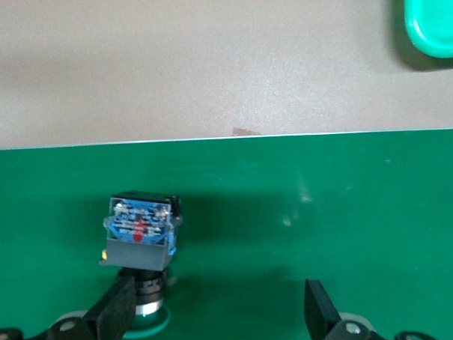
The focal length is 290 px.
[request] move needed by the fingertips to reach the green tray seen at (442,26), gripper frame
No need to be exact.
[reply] right 0.17 meters / up 0.18 meters / forward 0.09 meters
